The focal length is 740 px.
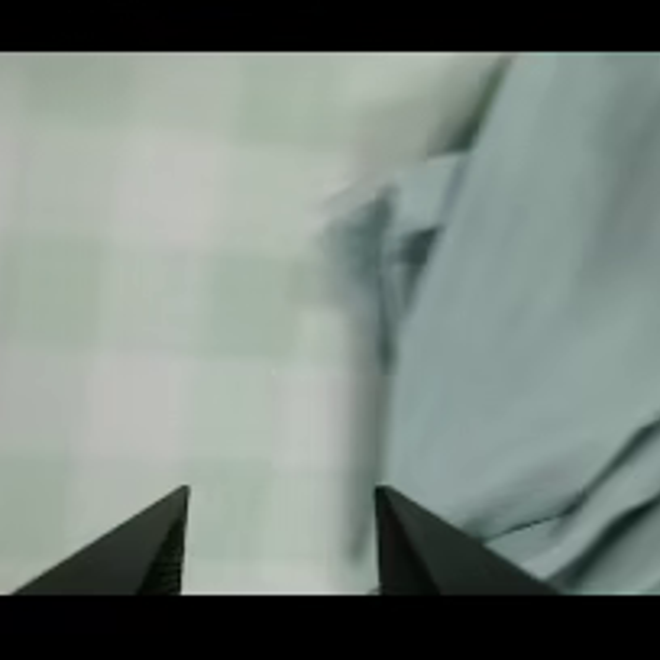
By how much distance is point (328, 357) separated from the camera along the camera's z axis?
311 millimetres

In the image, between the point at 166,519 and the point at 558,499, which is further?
the point at 558,499

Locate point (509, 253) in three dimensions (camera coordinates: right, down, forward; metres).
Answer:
(0.074, -0.031, 0.316)

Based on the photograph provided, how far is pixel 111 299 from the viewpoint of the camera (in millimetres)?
290

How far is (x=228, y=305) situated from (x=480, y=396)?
0.112 meters

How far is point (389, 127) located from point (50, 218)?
14.2 centimetres

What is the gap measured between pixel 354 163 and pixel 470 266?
64 millimetres

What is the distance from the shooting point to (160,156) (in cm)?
29.2

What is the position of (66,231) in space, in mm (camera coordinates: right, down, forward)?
(-103, -39, 285)

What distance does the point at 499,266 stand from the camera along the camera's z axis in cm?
31.5

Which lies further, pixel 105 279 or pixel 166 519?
pixel 105 279

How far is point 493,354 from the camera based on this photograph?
31.5 cm

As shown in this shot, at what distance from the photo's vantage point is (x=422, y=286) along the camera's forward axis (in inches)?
12.19

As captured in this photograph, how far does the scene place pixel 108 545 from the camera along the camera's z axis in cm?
14.8

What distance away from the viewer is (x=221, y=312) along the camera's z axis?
300mm

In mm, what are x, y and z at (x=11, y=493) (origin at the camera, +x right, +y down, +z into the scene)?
(-126, 64, 283)

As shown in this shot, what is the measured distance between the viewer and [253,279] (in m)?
0.304

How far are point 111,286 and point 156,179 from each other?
0.151 feet

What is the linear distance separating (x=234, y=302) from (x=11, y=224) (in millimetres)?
91

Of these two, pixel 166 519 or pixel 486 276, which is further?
pixel 486 276

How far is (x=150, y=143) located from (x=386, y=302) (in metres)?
0.115
